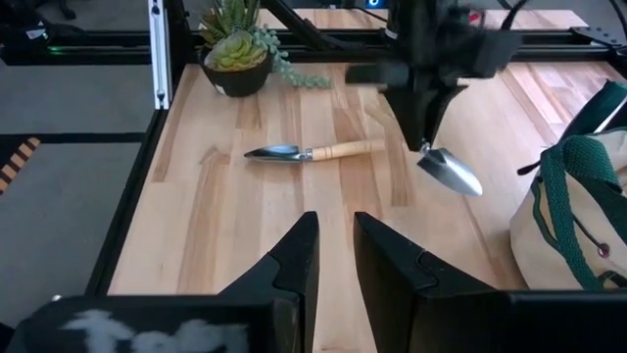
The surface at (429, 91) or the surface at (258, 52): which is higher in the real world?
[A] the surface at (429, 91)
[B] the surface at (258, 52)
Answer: [A] the surface at (429, 91)
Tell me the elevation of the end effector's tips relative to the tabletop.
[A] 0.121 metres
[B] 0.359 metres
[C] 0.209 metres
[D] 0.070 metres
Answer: [C] 0.209 metres
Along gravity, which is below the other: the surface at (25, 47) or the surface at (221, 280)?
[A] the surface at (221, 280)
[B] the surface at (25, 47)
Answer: [A] the surface at (221, 280)
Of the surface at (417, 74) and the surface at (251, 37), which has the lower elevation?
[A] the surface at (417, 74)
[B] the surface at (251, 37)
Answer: [B] the surface at (251, 37)
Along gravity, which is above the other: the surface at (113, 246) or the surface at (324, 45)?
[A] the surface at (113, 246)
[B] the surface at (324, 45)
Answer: [B] the surface at (324, 45)
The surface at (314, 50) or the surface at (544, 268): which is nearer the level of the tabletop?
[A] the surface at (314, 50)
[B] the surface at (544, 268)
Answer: [A] the surface at (314, 50)
